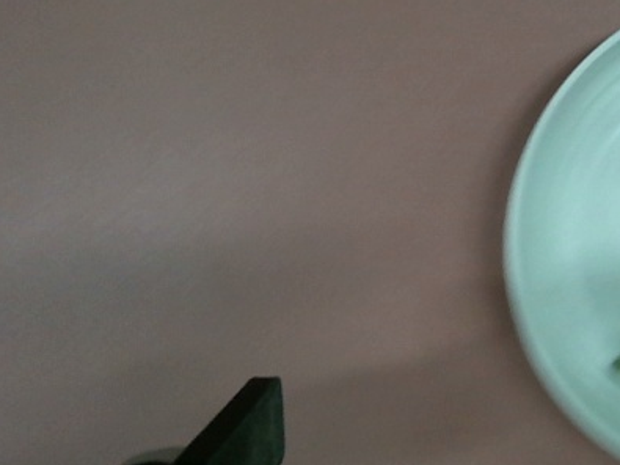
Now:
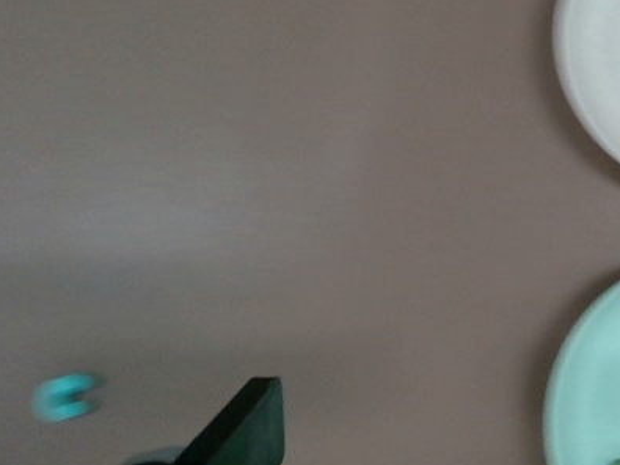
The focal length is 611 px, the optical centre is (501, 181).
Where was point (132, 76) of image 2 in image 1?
out of view
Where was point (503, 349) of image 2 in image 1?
[430, 217]
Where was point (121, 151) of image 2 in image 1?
out of view
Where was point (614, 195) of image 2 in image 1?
out of view
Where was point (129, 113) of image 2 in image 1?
out of view
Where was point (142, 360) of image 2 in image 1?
out of view
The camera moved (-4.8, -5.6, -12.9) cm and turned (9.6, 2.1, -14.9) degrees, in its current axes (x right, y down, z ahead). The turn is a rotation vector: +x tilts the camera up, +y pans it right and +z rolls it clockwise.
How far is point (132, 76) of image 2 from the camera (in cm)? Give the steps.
Same point in image 1: out of view, so can't triangulate
Estimated depth: about 37.5 cm
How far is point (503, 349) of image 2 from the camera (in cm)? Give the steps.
Same point in image 1: (430, 217)
Lens distortion: small
Corrected for the turn = (430, 217) rotated by (-9.6, -2.1, 14.9) degrees = (385, 298)
Shift in x = 385 - 503 = -118 px
Pixels from centre = 385 - 501 = -116 px
Depth = (focal length * move right - pixels from centre * move ahead) / shift = (611 * (-4.8) - (-116) * (-12.9)) / (-118) = (-2932.8 - 1496.4) / (-118) = -4429.2 / (-118) = 37.5 cm
